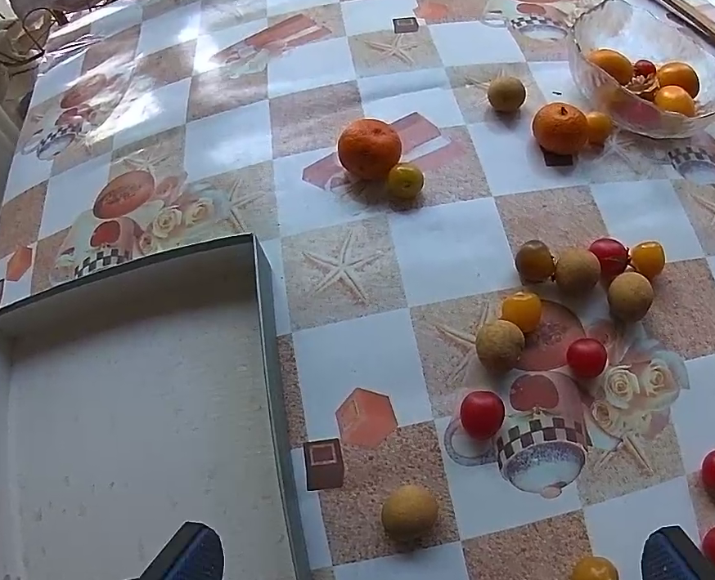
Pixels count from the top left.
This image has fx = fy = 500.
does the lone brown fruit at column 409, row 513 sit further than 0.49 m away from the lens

No

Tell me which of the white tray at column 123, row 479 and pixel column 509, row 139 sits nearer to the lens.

The white tray at column 123, row 479

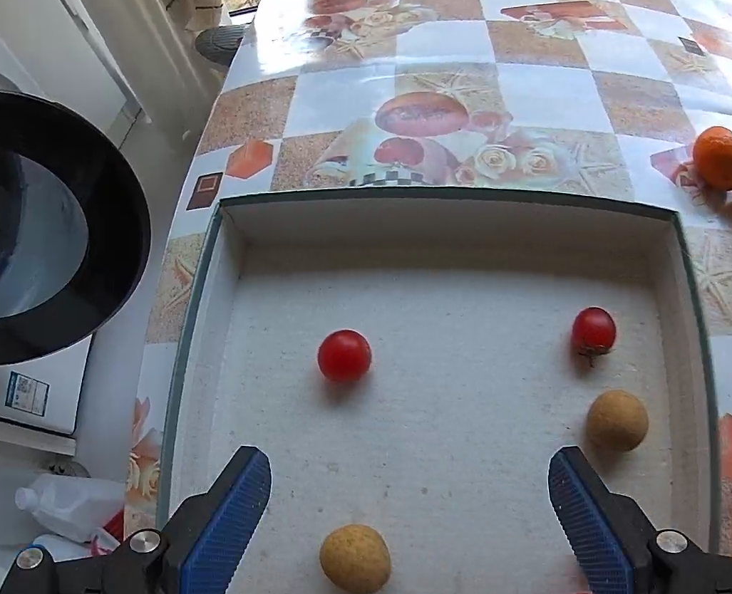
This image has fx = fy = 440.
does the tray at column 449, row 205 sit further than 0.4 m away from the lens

No

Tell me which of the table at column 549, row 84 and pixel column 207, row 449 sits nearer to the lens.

Pixel column 207, row 449

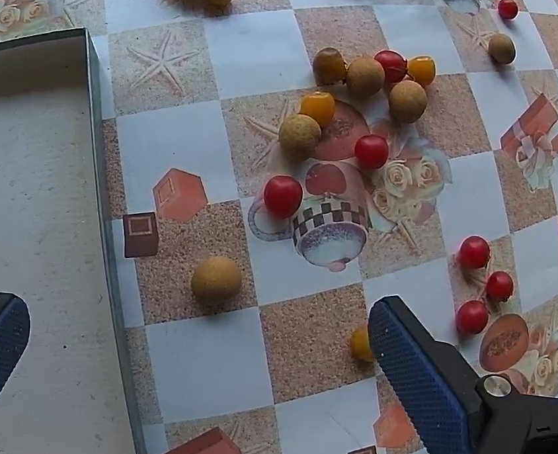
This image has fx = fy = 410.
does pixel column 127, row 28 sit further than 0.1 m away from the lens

Yes

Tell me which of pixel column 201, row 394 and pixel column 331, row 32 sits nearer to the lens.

Pixel column 201, row 394

